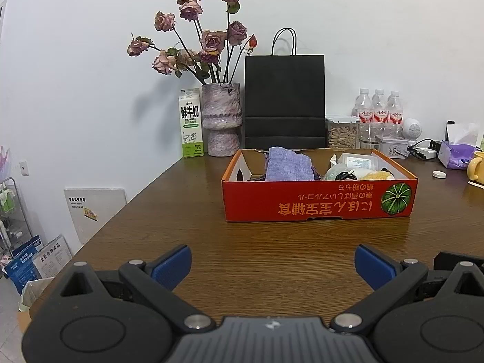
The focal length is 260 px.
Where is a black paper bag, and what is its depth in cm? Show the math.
Location: (284, 100)
Edges: (244, 89), (324, 88)
Size in pixels = √((324 − 244)² + (89 − 88)²) = 80 px
Actual size ≈ 25.0 cm
Distance = focal length × actual size / size in pixels = 260 × 25.0 / 80 = 81.2 cm
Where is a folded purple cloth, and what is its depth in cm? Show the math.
Location: (289, 169)
Edges: (266, 163), (311, 163)
Size in pixels = 311 − 266 = 45 px
Actual size ≈ 8.7 cm
Distance = focal length × actual size / size in pixels = 260 × 8.7 / 45 = 50.3 cm
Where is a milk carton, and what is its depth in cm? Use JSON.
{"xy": [190, 128], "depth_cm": 82.3}
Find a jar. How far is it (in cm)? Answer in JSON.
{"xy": [341, 131], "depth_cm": 80.7}
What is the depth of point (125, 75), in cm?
84.8
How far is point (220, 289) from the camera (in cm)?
27.3
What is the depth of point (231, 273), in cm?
30.1
